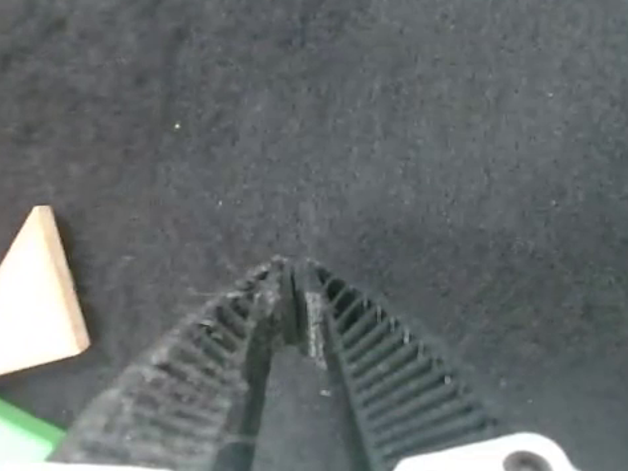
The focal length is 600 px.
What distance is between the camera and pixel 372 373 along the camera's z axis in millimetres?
98

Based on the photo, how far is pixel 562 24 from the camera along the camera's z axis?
15.6cm

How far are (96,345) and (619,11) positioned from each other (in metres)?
0.16

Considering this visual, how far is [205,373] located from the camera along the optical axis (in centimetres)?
9.7

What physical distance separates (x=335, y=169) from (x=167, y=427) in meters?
0.09

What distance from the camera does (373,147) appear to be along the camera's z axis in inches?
6.24

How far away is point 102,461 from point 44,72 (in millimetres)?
112

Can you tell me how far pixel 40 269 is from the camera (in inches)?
6.08

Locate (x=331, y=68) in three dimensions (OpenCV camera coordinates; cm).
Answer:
(0.5, -4.4, 15.7)

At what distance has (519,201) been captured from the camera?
0.16 metres

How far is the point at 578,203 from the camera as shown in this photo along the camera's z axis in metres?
0.16

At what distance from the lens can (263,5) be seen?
0.511 feet

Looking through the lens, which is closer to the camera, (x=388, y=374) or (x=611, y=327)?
(x=388, y=374)

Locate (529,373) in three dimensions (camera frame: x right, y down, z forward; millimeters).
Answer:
(58, 37, 164)

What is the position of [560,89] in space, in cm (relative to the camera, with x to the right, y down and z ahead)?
(6.6, -3.9, 15.7)

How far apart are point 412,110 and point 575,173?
0.05 meters

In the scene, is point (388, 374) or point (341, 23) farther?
point (341, 23)

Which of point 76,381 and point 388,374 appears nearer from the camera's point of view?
point 388,374

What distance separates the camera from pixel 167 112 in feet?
0.52

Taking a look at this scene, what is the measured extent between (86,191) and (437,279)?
0.10 metres

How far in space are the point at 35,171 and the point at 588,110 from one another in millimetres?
147
